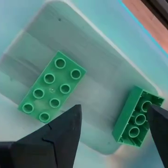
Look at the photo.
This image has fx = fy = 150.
(1) In this picture, the green tray located at [6, 32] is left of the gripper or right?
Solution: left
(2) If the hand keeps moving straight where it points, how far until the fingertips are level with the green tray located at [6, 32] (cm)? A rough figure will do. Leave out the unit.
Solution: 5
(3) In the tool frame, what's the up-or-down component of the offset to the green tray located at [6, 32] from the tool axis (cm)? A rough figure will do.
Solution: 5 up
